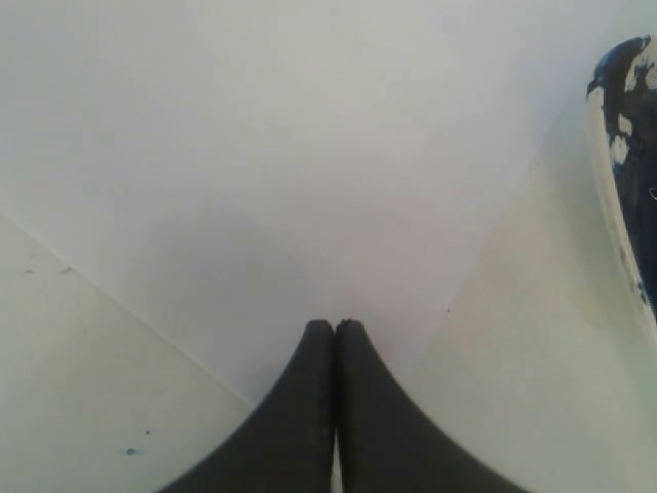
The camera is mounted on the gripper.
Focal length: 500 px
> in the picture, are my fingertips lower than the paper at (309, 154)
Yes.
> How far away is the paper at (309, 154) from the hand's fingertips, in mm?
58 millimetres.
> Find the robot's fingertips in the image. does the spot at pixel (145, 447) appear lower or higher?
Lower.
